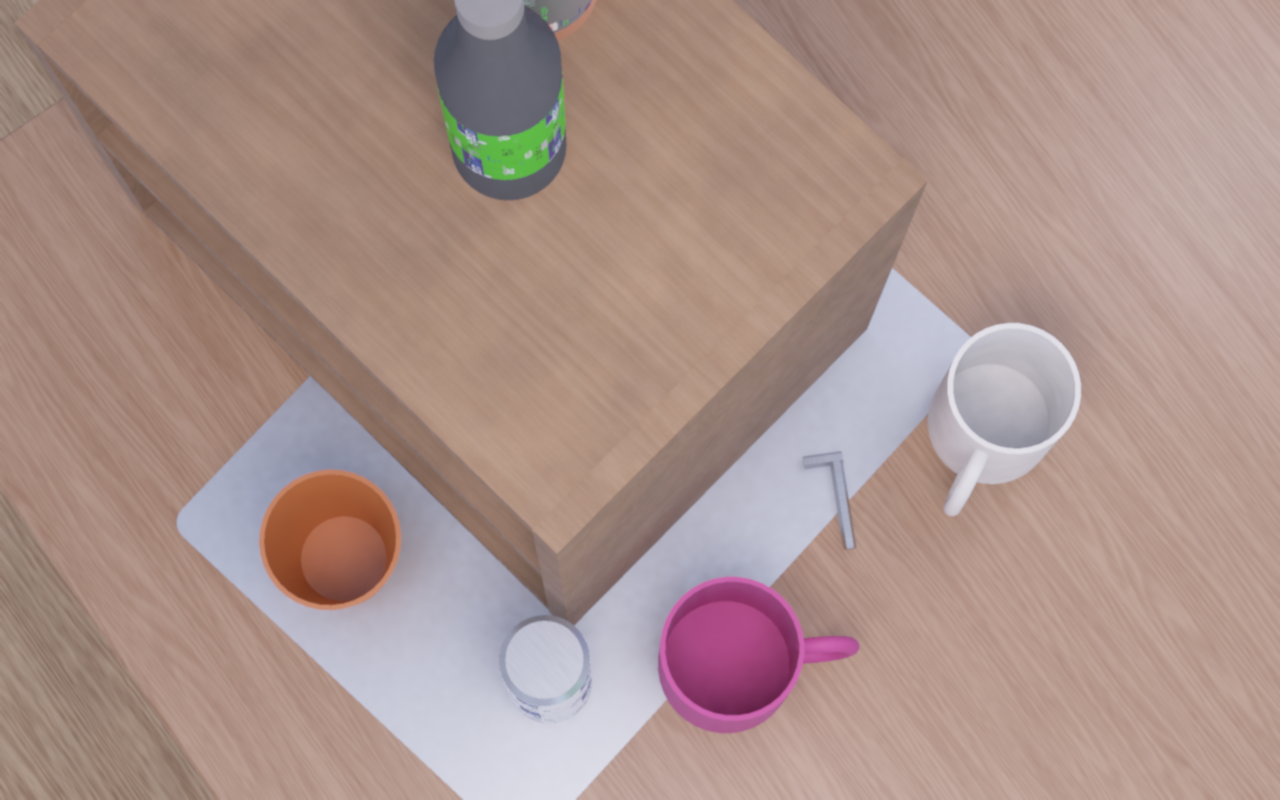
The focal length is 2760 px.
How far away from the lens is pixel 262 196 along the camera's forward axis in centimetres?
142.4

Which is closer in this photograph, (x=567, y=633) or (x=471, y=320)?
(x=471, y=320)

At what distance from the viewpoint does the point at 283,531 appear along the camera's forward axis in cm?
169.2

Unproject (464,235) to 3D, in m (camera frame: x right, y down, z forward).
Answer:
(-0.090, -0.085, 1.421)

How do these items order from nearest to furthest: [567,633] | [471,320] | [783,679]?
[471,320]
[567,633]
[783,679]

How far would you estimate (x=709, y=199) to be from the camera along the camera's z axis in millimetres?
1425

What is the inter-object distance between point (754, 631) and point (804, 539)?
67 mm

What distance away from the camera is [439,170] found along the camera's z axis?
142.7cm

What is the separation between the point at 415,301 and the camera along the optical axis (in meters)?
1.414

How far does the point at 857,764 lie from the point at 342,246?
20.38 inches

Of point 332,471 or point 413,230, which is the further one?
point 332,471

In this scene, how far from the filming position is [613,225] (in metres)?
1.422

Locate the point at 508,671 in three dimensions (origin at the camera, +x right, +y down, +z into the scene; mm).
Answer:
(-76, 157, 1595)

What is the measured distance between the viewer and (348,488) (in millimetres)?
1685

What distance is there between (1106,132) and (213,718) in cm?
68.7

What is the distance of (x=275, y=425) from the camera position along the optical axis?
1758 millimetres

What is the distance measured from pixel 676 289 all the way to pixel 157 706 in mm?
509
